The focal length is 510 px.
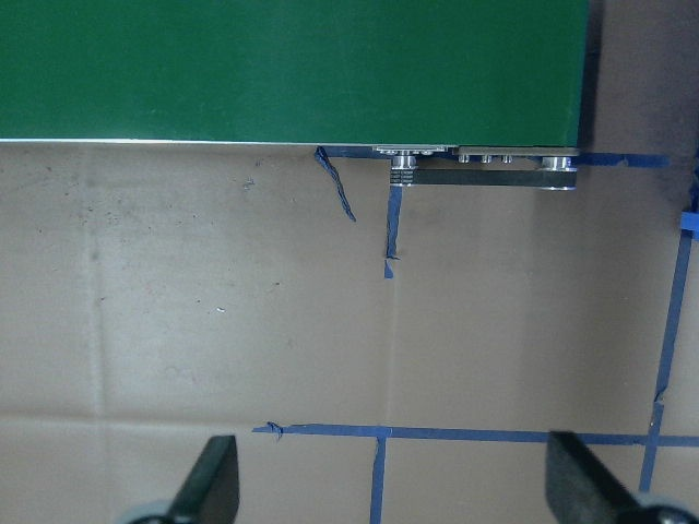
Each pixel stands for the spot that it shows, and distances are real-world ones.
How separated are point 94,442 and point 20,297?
143 millimetres

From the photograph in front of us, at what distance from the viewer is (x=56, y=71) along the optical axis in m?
0.326

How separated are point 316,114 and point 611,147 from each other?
0.239 meters

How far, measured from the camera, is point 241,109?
0.329 metres

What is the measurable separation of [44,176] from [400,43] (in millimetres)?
300

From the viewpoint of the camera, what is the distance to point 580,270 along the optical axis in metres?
0.420

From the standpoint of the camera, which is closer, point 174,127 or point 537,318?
point 174,127

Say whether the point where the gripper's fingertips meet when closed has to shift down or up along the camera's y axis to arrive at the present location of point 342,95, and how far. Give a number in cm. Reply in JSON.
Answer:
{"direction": "up", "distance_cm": 16.5}

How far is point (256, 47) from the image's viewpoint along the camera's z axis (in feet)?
1.058

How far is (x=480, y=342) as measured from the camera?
0.433m

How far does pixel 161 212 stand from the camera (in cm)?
41.3

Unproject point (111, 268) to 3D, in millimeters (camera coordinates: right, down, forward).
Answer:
(-199, 5, 422)

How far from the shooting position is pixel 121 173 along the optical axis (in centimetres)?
40.7

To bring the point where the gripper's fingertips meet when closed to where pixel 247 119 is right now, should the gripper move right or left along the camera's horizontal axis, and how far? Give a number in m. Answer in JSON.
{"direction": "left", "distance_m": 0.080}

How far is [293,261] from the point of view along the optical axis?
1.380ft

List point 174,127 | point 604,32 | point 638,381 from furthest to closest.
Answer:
1. point 638,381
2. point 604,32
3. point 174,127

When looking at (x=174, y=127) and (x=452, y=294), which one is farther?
(x=452, y=294)

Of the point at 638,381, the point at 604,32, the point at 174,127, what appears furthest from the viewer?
the point at 638,381

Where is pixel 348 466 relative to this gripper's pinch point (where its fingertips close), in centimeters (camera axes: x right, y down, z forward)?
(-1.4, 12.6, 29.6)

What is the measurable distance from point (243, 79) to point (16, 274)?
0.870 ft

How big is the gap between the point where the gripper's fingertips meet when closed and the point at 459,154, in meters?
0.221

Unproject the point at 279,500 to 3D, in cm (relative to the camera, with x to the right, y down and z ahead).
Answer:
(-6.6, 21.8, 46.3)

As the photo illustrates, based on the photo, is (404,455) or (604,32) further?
(404,455)

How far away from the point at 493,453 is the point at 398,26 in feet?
1.178

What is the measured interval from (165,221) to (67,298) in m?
0.110

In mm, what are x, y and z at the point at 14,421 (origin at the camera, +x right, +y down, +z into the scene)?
(-301, 143, 450)

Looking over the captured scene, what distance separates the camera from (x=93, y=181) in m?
0.409
